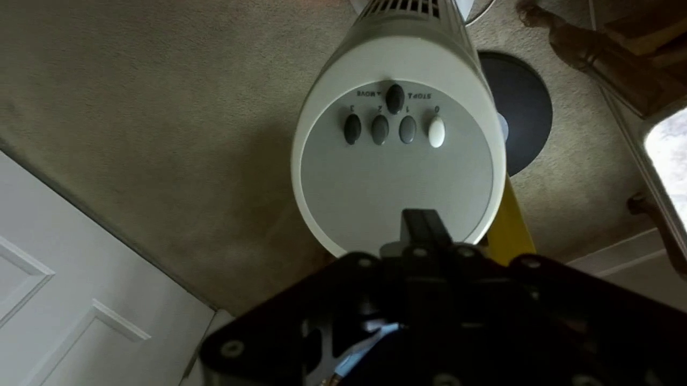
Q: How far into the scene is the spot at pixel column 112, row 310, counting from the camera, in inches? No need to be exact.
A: 50
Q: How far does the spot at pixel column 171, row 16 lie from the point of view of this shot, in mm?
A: 948
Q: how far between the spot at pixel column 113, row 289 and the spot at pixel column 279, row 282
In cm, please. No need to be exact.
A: 54
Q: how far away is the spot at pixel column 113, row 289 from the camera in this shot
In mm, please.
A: 1308
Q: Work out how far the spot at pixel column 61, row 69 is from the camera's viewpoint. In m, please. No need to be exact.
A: 1.07
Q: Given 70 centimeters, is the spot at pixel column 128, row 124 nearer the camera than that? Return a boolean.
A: False
